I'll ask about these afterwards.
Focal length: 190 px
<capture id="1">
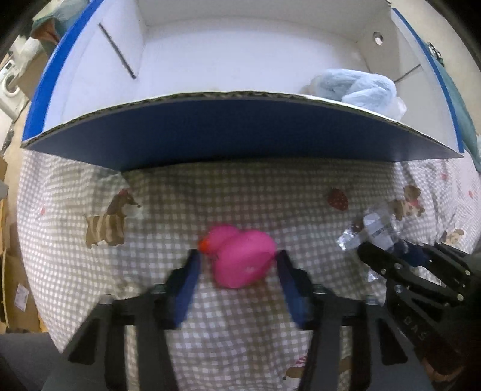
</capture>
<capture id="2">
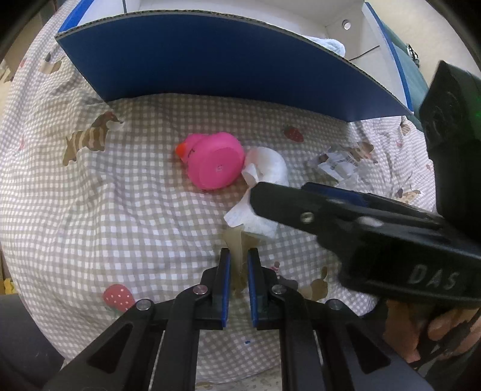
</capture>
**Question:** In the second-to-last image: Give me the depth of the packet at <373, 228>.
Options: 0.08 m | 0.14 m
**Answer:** 0.14 m

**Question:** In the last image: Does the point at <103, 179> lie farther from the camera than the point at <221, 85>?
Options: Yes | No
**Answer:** No

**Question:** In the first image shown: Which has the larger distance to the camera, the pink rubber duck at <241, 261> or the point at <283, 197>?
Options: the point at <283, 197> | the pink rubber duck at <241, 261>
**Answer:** the point at <283, 197>

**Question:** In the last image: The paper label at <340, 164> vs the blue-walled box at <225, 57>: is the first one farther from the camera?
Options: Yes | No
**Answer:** Yes

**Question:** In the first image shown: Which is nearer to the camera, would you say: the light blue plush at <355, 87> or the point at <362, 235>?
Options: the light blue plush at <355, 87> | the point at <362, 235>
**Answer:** the light blue plush at <355, 87>

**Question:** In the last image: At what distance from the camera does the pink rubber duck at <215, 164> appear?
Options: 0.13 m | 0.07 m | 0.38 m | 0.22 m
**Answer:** 0.13 m

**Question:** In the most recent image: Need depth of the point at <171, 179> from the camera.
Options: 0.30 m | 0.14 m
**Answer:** 0.14 m

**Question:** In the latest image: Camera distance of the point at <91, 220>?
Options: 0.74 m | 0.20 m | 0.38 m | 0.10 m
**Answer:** 0.10 m

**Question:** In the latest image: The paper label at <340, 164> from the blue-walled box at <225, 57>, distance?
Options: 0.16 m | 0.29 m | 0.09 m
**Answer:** 0.16 m

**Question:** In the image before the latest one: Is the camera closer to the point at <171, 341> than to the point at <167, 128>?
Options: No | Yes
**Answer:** No

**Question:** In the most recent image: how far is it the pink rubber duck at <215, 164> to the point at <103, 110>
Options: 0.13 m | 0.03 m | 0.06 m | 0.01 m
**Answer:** 0.13 m

